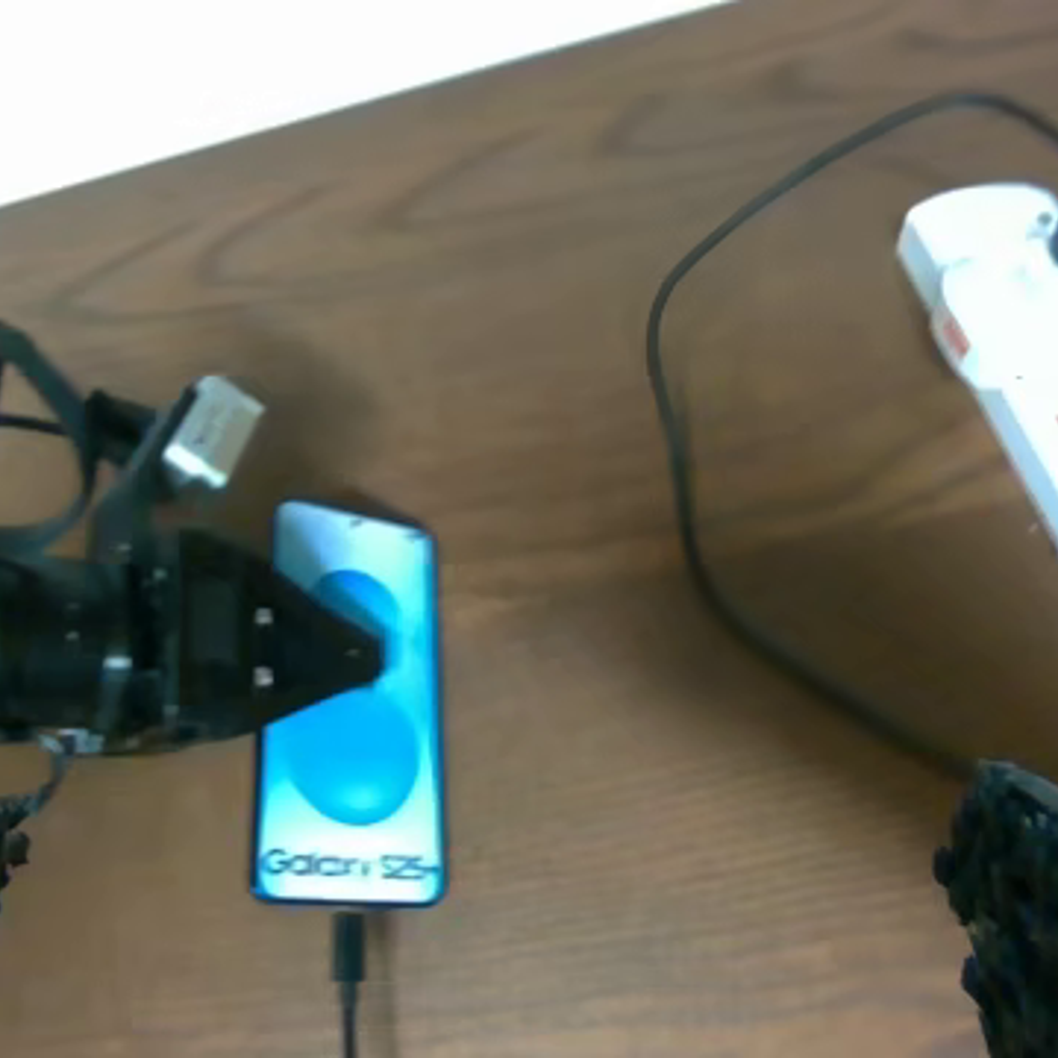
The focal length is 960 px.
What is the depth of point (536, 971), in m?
0.339
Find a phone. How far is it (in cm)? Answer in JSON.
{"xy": [348, 812], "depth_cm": 35.0}
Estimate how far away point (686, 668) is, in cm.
37.7
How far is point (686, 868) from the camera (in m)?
0.344
